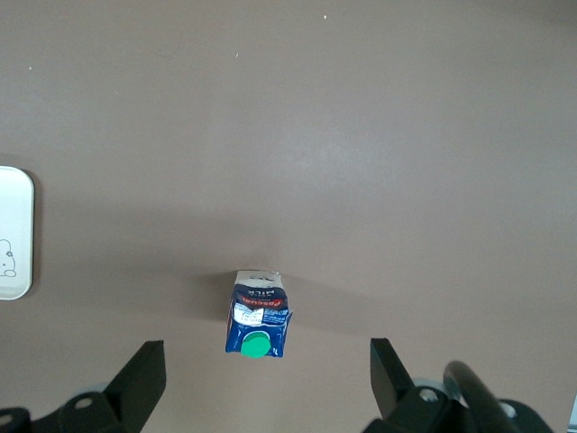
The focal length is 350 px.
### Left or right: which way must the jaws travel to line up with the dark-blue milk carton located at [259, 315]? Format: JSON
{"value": "left"}

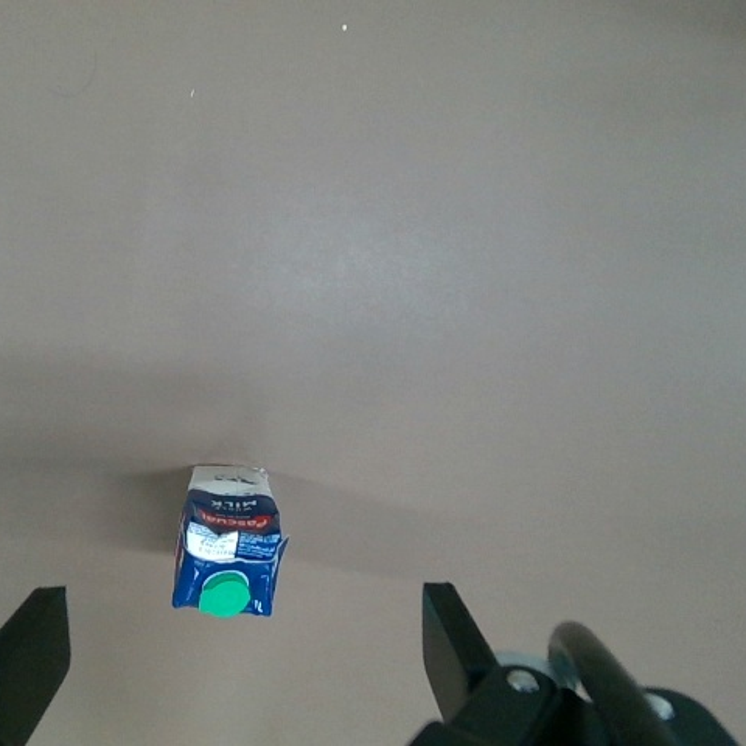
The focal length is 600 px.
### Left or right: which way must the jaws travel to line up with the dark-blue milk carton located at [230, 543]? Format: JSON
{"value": "left"}

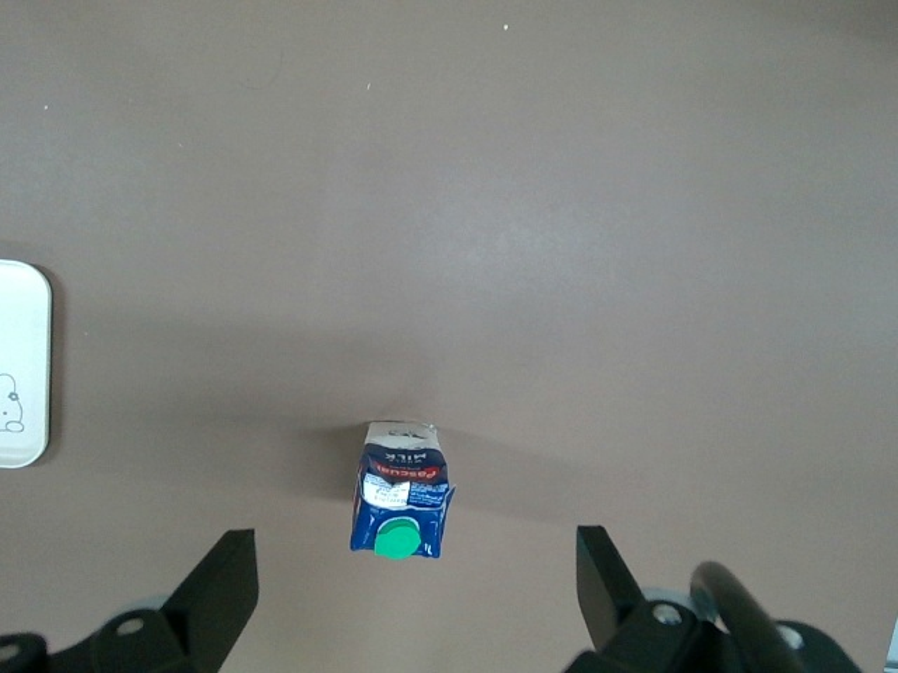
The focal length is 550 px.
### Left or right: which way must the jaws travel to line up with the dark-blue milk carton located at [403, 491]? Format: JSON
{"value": "left"}

